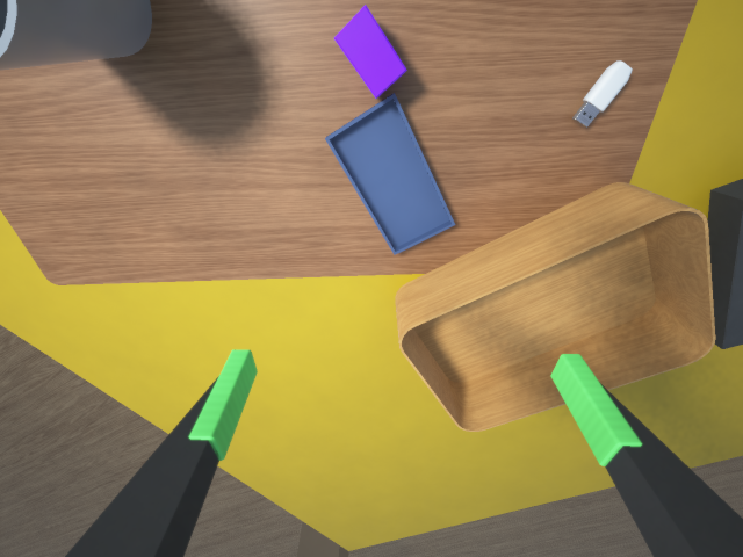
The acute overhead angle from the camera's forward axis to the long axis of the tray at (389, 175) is 31 deg.
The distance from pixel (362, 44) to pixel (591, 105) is 6 inches.
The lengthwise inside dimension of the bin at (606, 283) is 9 inches.
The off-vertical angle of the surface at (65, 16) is 7 deg.
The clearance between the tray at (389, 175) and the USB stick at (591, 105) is 4 inches.
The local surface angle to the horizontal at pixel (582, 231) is 90 deg.
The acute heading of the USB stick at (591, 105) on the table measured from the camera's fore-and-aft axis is 27 deg.
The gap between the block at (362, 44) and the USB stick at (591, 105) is 5 inches.
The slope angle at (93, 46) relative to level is 83 deg.
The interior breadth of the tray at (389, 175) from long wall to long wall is 2 inches.
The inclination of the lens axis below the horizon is 59 deg.
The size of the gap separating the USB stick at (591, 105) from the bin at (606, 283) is 2 inches.
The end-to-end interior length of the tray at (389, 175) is 4 inches.
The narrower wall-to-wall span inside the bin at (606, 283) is 6 inches.
